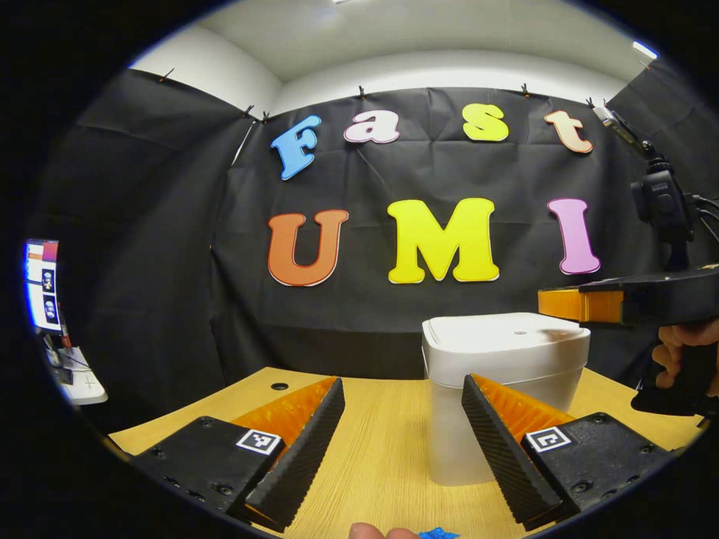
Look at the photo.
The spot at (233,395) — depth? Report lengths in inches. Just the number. 20
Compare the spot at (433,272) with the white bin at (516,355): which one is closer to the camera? white bin at (516,355)
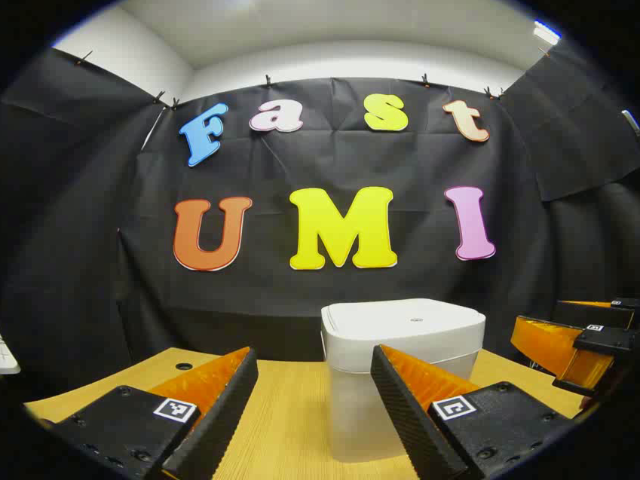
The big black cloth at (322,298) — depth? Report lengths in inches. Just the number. 27
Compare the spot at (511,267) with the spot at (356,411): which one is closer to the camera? spot at (356,411)
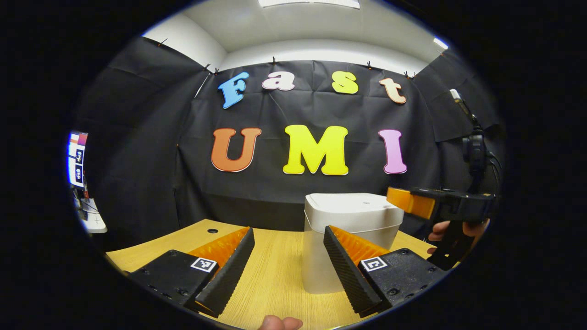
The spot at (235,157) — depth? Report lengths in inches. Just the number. 29
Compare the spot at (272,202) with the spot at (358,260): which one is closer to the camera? spot at (358,260)
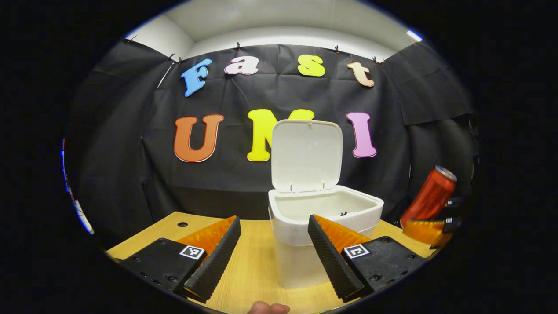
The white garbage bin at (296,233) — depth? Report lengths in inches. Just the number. 6
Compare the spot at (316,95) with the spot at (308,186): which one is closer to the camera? spot at (308,186)
